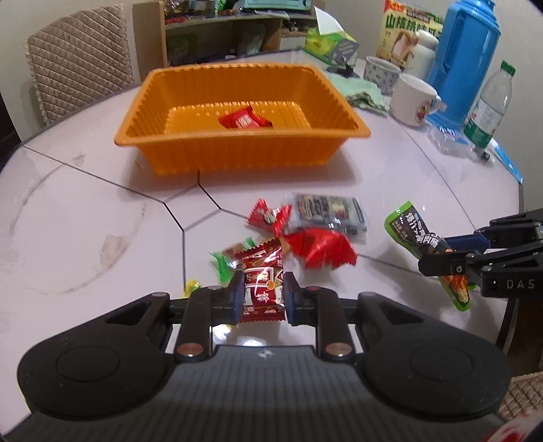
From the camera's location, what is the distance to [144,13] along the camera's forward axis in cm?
71.2

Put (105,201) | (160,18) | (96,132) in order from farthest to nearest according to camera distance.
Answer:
(160,18) → (96,132) → (105,201)

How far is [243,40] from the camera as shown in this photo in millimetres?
1142

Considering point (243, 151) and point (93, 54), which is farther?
point (93, 54)

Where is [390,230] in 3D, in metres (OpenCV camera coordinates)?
(0.108, 0.013, 0.201)

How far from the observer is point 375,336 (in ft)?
0.229

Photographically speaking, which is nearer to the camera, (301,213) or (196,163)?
(301,213)

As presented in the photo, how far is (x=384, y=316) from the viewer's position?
0.074m

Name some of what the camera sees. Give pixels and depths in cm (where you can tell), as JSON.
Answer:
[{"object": "small dark-red foil snack packet", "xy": [263, 272], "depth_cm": 15.4}, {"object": "water bottle", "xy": [489, 105]}, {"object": "green-ended candy", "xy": [226, 258], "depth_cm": 20.5}, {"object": "blue thermos", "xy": [465, 51]}]

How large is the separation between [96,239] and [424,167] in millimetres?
461

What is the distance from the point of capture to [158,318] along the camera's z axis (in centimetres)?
7.7

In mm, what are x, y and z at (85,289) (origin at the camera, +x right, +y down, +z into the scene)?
(-170, 70, 186)

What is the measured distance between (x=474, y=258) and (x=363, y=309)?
123 mm

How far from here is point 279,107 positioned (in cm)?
39.4

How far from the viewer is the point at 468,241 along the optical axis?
0.553 ft

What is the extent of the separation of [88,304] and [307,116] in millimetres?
384

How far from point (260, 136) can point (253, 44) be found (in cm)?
118.5

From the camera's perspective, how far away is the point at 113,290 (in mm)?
192
